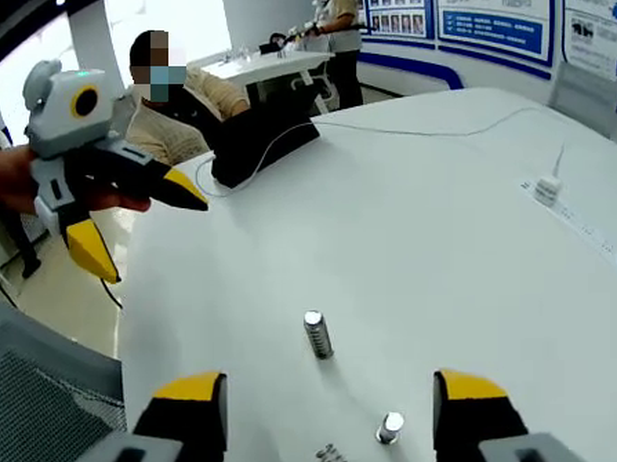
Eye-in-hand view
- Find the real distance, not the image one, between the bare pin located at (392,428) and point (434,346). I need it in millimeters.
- 107 mm
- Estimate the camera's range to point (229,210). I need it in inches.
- 16.7 in
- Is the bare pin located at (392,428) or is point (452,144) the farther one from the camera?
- point (452,144)
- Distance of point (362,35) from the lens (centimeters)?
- 310.7 cm
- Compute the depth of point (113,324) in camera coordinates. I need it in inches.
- 50.6 in
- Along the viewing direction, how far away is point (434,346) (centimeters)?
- 21.5 cm
